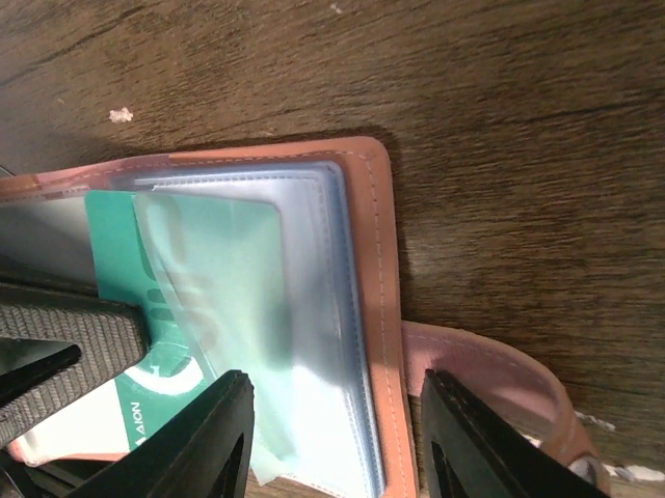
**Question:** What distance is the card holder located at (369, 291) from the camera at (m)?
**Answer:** 0.090 metres

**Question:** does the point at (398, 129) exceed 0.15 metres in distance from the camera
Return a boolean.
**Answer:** False

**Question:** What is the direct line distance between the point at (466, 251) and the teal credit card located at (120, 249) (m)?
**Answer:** 0.089 metres

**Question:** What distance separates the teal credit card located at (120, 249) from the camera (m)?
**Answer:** 0.109 metres

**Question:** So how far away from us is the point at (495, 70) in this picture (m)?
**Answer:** 0.064 metres

